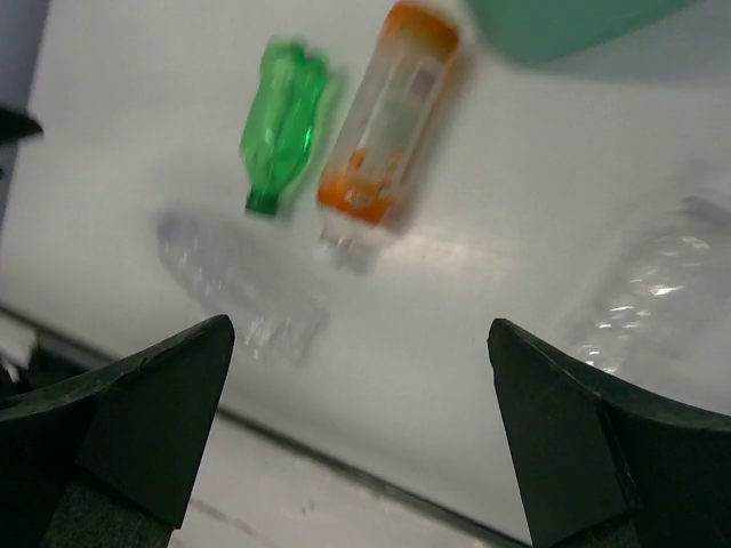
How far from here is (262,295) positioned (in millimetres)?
450

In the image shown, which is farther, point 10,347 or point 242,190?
point 10,347

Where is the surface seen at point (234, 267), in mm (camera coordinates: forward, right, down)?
(467, -147, -3)

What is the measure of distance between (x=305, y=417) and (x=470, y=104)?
1.038ft

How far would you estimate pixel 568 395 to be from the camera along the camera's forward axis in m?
0.087

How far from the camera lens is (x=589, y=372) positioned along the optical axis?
95 millimetres

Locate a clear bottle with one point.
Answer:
(657,285)

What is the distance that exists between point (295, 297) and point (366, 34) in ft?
0.852

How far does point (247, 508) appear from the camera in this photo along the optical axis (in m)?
0.432

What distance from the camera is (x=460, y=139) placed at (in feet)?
1.238

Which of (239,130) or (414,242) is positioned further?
(239,130)

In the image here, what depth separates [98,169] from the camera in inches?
22.54

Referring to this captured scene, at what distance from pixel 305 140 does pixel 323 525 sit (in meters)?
0.350

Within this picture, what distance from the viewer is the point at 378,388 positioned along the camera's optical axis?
391 mm

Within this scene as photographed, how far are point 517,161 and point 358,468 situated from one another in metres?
0.295

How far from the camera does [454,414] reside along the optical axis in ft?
1.189

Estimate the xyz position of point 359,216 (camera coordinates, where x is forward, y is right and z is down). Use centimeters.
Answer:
(35.7, -1.3, -4.3)

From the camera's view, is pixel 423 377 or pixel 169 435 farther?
pixel 423 377
